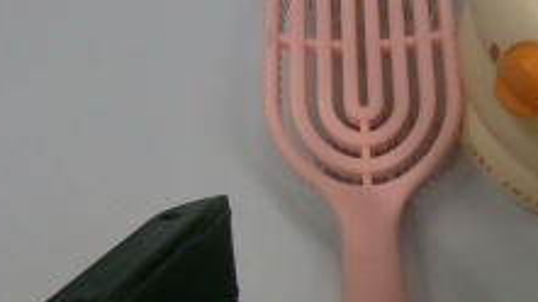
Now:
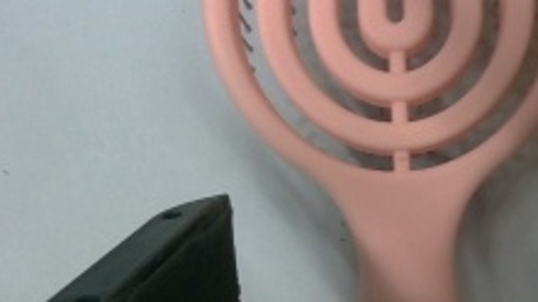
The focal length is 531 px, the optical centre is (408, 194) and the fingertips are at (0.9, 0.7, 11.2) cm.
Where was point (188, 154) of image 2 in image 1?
[234, 189]
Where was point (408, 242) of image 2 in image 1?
[371, 226]
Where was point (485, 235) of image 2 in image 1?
[418, 240]
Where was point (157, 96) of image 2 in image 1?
[216, 154]
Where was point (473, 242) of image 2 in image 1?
[411, 243]
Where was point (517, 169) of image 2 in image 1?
[436, 197]
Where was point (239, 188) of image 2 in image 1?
[265, 209]
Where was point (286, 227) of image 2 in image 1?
[294, 234]
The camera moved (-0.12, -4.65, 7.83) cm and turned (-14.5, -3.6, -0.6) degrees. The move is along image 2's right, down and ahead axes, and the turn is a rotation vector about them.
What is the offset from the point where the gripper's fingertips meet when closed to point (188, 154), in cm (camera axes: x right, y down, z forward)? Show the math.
Match in image 1: (234, 189)
Lens distortion: small
Corrected for the turn = (234, 189) rotated by (14.5, 3.6, 0.6) degrees = (266, 51)
Disparity in y = 51 - 154 = -103 px
Pixels from centre = 51 - 194 = -143 px
Depth = (focal length · move down - pixels from centre · move ahead) / disparity = (531 · (-4.65) - (-143) · 7.83) / (-103) = (-2469.15 - (-1119.69)) / (-103) = -1349.46 / (-103) = 13.1 cm
Right of the camera = (x - centre x) · depth / focal length = (188 - 408) · 13.1 / 531 = -5.4 cm
Down from the camera = (y - centre y) · depth / focal length = (154 - 194) · 13.1 / 531 = -1.0 cm
From the fingertips = (right, down, depth) - fingertips = (-5.4, -1.0, 13.1) - (0.9, 0.7, 11.2) = (-6.3, -1.7, 1.9) cm
Would closing now pinch that exact spot? no
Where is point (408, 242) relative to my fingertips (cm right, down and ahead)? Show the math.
Match in image 1: (371, 226)
Lens distortion: small
Corrected for the turn = (371, 226) rotated by (14.5, 3.6, 0.6) degrees = (405, 90)
Disparity in y = 90 - 242 = -152 px
Pixels from centre = 90 - 194 = -104 px
Depth = (focal length · move down - pixels from centre · move ahead) / disparity = (531 · (-4.65) - (-104) · 7.83) / (-152) = (-2469.15 - (-814.32)) / (-152) = -1654.83 / (-152) = 10.9 cm
Right of the camera = (x - centre x) · depth / focal length = (408 - 408) · 10.9 / 531 = 0.0 cm
Down from the camera = (y - centre y) · depth / focal length = (242 - 194) · 10.9 / 531 = 1.0 cm
From the fingertips = (right, down, depth) - fingertips = (0.0, 1.0, 10.9) - (0.9, 0.7, 11.2) = (-0.9, 0.3, -0.3) cm
Would closing now pinch that exact spot? yes
